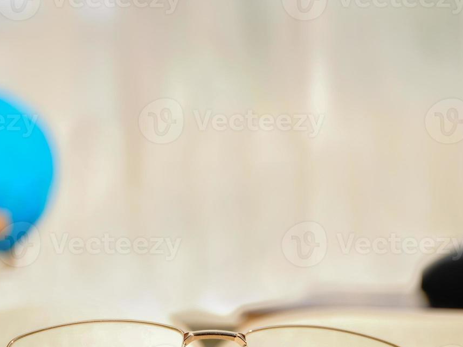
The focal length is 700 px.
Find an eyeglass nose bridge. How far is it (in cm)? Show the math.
Location: (214, 336)
Opposite edges: (185, 335), (244, 337)
Span in pixels = sqrt((244 - 185)^2 + (337 - 335)^2) = 59 px
Actual span ≈ 1.8 cm
Depth = focal length * actual span / span in pixels = 700 * 1.8 / 59 = 21.4 cm
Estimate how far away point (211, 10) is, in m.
0.515
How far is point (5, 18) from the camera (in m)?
0.522
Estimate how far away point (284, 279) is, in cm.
55.3
